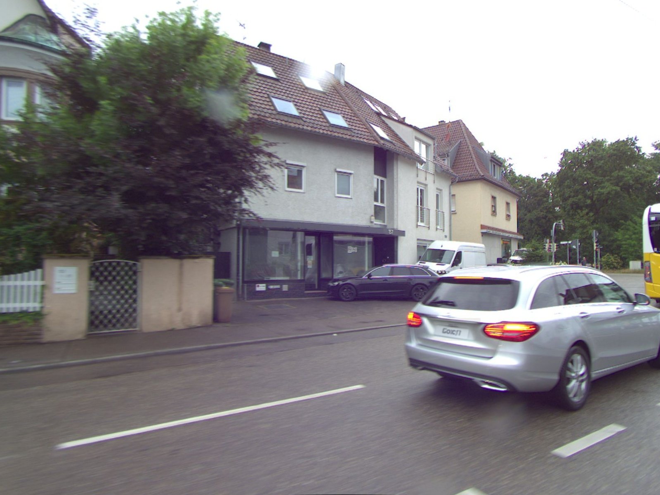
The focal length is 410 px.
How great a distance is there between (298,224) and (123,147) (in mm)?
8912

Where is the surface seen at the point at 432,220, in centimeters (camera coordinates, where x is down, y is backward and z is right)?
(-159, -2454, 628)

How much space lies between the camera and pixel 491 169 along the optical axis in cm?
3558

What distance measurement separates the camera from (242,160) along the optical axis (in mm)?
10157

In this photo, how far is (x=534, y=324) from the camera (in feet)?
12.4

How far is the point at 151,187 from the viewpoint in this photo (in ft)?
28.0

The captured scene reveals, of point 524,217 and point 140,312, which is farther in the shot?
point 524,217

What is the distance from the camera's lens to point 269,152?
10066 millimetres

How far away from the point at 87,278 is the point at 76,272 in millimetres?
334

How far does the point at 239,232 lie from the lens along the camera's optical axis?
16158mm

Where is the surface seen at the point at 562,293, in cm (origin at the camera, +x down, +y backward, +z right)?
(49, -434, 255)

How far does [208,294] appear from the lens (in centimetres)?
1060

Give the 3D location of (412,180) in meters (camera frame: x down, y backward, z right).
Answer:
(-3.64, -22.64, 4.65)

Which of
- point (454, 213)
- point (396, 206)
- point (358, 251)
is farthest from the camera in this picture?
point (454, 213)

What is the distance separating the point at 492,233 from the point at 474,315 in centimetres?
3203

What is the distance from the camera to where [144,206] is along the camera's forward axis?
8.51m

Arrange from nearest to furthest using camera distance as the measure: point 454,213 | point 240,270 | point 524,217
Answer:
point 240,270, point 454,213, point 524,217

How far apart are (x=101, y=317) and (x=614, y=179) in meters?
64.9

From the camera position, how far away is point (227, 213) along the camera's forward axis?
10337 millimetres

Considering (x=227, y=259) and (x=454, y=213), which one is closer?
(x=227, y=259)

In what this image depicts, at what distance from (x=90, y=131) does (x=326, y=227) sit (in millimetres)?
9958

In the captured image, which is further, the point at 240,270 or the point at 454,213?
the point at 454,213

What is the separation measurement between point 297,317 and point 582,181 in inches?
2441
